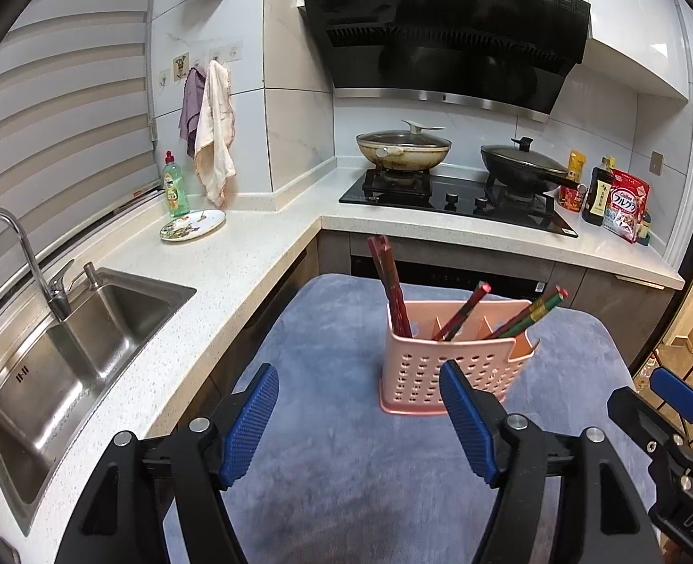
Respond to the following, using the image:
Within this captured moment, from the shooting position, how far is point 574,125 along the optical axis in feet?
2.718

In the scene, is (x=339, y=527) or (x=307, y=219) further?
(x=307, y=219)

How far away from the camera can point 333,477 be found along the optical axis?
281 mm

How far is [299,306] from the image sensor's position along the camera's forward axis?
540 mm

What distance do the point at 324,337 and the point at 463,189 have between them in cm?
81.2

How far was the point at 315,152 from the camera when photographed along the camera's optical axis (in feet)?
3.363

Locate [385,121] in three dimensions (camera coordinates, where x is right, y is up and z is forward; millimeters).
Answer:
(160, 686, 1095)

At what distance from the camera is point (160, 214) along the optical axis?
843 millimetres

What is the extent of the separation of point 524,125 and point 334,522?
1380 millimetres

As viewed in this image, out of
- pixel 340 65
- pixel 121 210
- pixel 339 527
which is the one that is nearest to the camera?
pixel 339 527

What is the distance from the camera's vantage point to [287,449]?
0.312 metres

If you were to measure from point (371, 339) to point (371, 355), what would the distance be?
0.036 m

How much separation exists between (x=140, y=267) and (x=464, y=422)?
74.0 cm

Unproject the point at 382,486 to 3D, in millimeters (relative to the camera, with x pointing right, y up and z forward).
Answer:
(39, -233, 270)

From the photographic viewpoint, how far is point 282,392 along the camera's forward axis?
0.384 metres

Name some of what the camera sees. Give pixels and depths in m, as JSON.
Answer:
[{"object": "grey-blue cloth-covered bench", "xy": [347, 454], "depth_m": 0.307}]

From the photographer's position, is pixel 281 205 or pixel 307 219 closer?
pixel 307 219

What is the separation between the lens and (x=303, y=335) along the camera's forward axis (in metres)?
0.477
